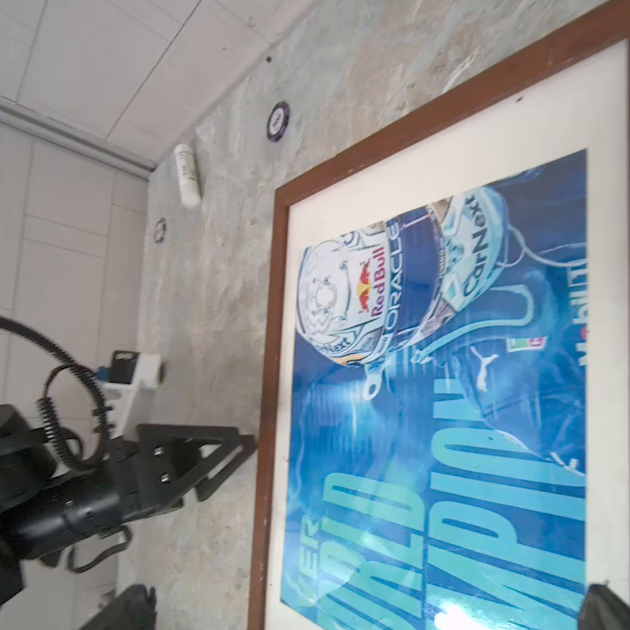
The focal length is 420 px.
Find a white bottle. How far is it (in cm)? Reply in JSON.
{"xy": [185, 160], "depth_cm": 63.2}
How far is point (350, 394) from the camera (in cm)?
35.5
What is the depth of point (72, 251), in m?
0.768
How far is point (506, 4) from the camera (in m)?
0.285
